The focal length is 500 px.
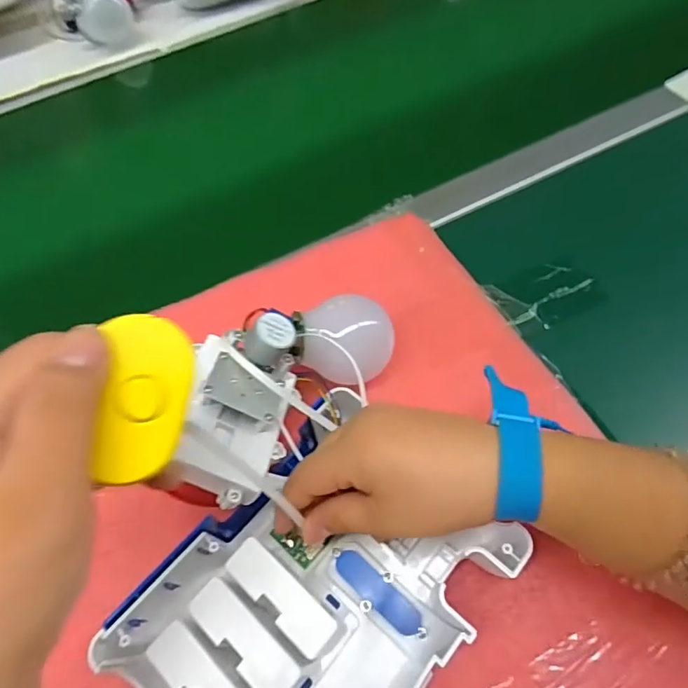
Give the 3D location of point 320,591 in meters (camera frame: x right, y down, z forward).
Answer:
(-0.013, 0.136, 0.277)

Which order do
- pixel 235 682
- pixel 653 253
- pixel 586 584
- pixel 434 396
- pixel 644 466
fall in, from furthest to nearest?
pixel 653 253, pixel 434 396, pixel 586 584, pixel 644 466, pixel 235 682

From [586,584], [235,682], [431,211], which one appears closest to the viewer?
[235,682]

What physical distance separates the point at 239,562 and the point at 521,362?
0.732 feet

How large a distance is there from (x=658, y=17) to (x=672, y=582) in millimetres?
751

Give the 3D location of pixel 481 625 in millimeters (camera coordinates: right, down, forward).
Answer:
(74, 152, 271)

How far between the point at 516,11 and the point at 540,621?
30.21 inches

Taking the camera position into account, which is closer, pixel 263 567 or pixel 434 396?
pixel 263 567

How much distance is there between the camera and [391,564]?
0.285 m

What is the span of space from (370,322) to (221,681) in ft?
0.682

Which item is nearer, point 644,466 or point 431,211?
point 644,466

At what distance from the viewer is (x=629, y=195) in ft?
1.622

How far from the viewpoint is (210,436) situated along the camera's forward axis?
265 mm

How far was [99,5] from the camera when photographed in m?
0.635

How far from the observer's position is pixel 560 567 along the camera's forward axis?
280mm

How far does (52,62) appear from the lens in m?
0.690

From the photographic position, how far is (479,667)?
263 millimetres

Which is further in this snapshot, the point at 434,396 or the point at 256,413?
the point at 434,396

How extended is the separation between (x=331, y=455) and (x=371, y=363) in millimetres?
99

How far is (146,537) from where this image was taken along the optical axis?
0.327 meters

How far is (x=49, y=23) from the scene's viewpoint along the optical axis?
71.4cm

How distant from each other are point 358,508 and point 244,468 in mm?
64

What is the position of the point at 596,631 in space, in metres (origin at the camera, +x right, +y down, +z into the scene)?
(0.133, 0.151, 0.265)
